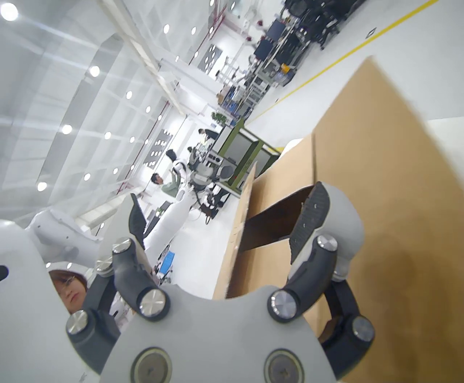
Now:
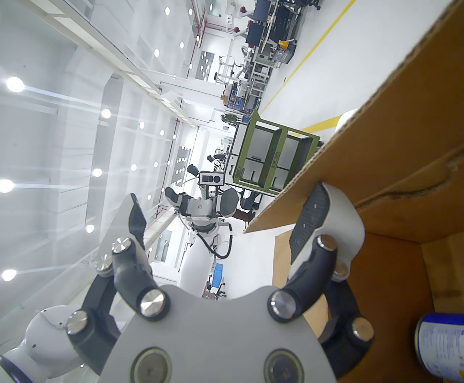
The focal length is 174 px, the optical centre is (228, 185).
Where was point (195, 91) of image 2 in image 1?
[194, 81]
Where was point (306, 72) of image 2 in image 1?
[294, 100]
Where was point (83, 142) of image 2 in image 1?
[62, 93]
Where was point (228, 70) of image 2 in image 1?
[230, 72]
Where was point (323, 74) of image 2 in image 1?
[307, 107]
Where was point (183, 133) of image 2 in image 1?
[169, 117]
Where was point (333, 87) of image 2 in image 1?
[310, 120]
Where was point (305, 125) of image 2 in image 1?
[280, 144]
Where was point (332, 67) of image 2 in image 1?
[314, 103]
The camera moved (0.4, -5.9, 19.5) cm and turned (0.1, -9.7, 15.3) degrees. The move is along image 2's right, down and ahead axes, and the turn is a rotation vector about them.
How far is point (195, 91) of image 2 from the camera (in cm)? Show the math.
Match in image 1: (194, 81)
Lens distortion: small
With the camera's turn undone = (194, 81) rotated by (-0.1, 9.7, -15.3) degrees = (198, 93)
Parallax in x = 198 - 195 = 3 px, too small to triangulate
Estimated depth ~ 593.1 cm
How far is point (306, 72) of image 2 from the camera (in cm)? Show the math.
Match in image 1: (294, 100)
Lens distortion: too large to triangulate
Estimated depth ~ 265.8 cm
